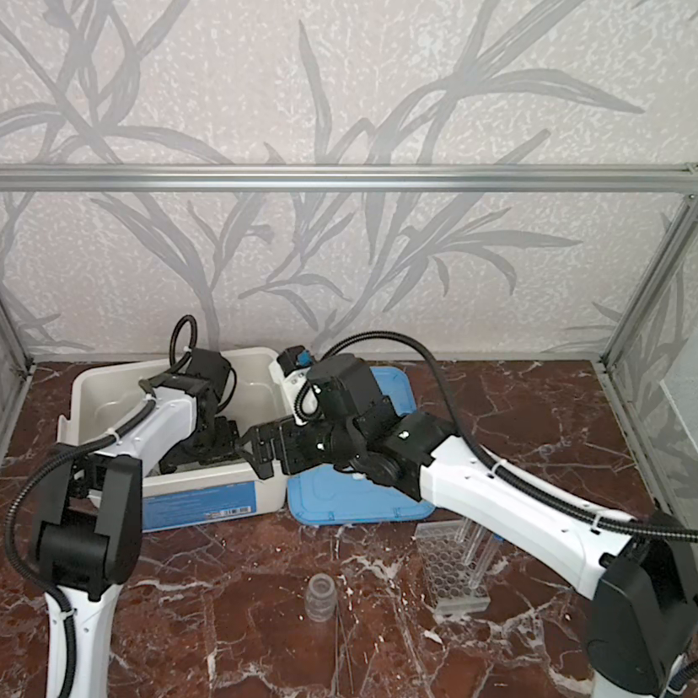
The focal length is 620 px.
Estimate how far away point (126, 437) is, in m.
0.65
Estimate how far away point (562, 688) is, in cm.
84.1
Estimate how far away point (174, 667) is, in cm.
86.0
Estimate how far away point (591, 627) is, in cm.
50.3
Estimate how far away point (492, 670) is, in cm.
85.7
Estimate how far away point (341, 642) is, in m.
0.87
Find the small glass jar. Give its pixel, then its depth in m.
(320, 598), 0.848 m
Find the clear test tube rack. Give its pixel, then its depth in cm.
(458, 558), 93.8 cm
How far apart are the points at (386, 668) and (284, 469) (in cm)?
34.3
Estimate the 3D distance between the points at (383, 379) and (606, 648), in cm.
75.1
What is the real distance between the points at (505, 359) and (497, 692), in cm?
65.2
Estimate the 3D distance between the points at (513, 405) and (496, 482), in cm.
67.2
